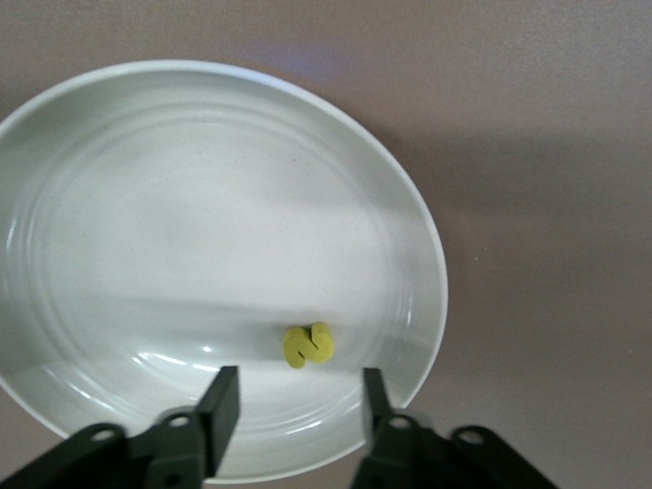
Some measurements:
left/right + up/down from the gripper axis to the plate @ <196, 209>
Move the gripper 4.5 centimetres left and 7.5 centimetres up.
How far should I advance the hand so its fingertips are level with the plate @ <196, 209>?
Approx. 1.1 centimetres.
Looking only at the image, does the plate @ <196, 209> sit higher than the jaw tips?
Yes.
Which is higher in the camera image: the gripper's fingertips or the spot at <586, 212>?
In the camera image, the spot at <586, 212> appears higher than the gripper's fingertips.
